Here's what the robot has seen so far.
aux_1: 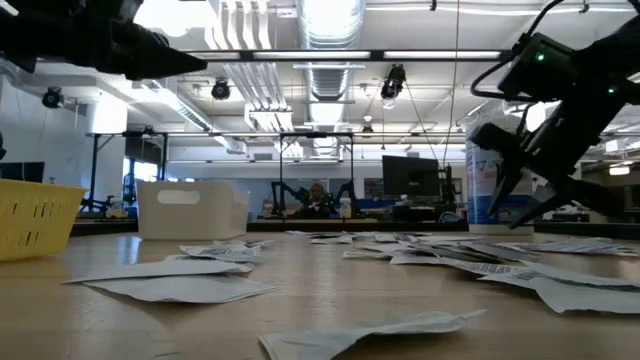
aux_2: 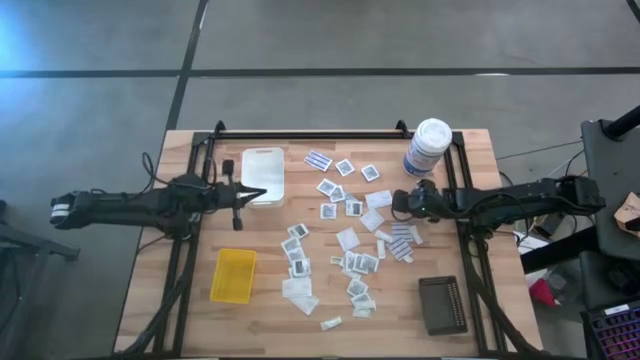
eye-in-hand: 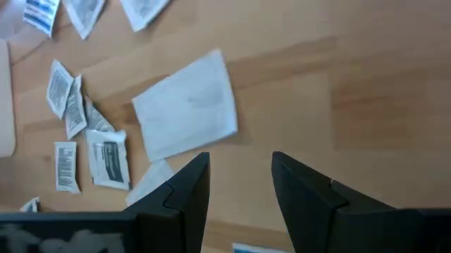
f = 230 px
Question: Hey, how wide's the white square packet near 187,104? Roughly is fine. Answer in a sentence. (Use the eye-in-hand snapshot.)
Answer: Width-wise, the white square packet near 187,104 comes in at 5 centimeters.

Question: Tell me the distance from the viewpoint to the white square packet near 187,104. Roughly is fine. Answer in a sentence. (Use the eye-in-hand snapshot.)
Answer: The z-distance from the camera to the white square packet near 187,104 is 15 centimeters.

